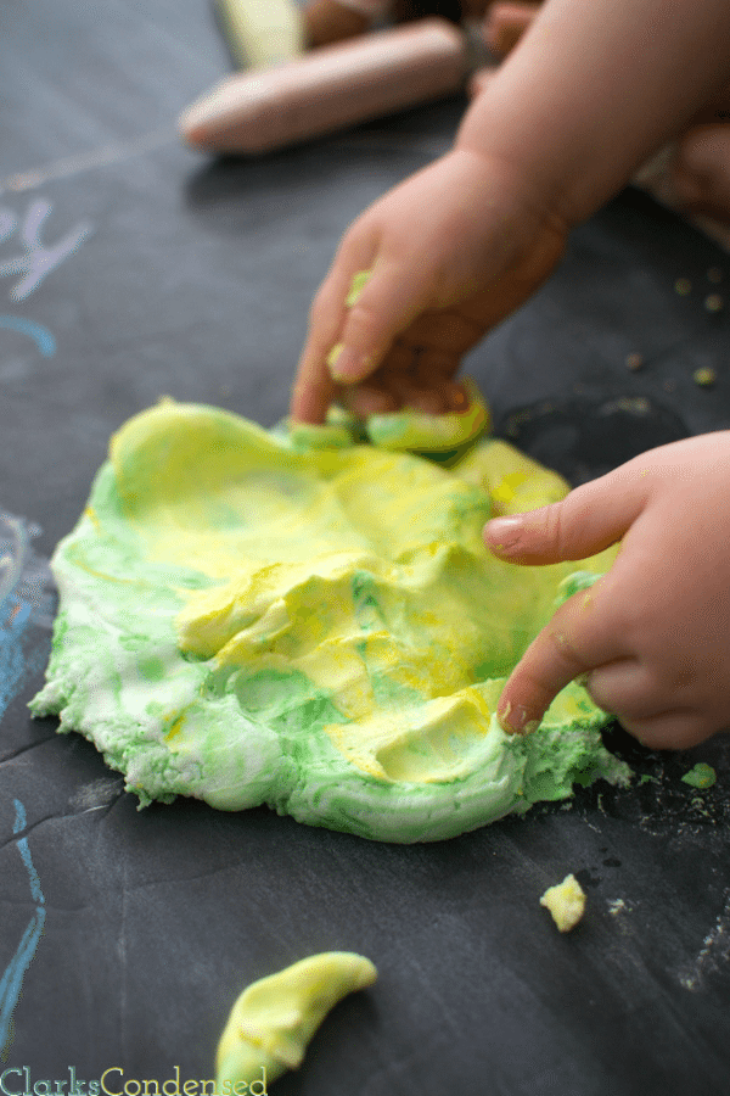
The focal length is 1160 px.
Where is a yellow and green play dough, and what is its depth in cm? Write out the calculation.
Position in the image: (309, 630)
Opposite edges: (56, 552), (606, 717)
Size in pixels = √((606 − 56)² + (717 − 552)²) = 574 px
Physical size ≈ 16.0 cm
Depth = focal length × physical size / size in pixels = 1160 × 16.0 / 574 = 32.3 cm
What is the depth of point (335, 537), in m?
0.35
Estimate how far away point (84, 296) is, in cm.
47.1
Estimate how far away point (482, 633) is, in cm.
32.9
